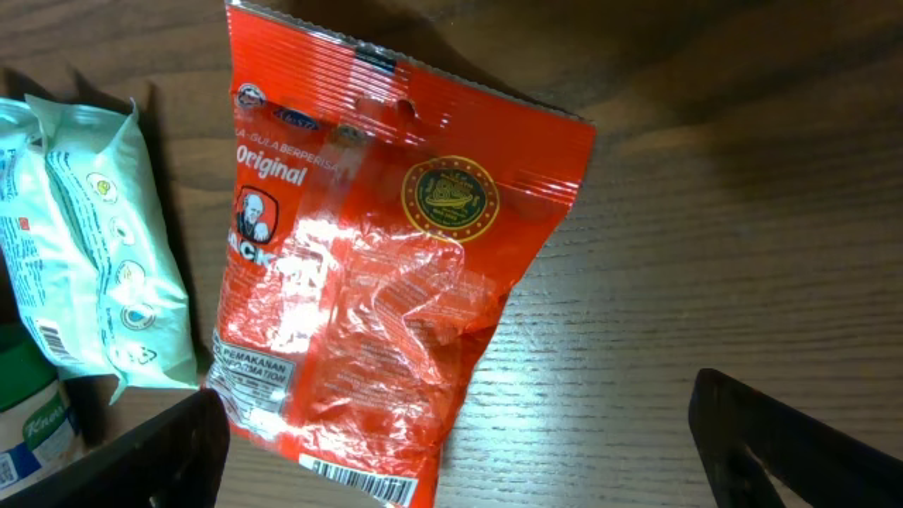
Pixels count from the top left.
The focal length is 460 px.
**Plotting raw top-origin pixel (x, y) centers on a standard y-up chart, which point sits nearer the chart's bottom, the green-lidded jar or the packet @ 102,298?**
the packet

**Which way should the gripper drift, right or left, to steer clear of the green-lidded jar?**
right

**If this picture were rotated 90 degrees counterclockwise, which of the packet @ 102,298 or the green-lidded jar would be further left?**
the packet

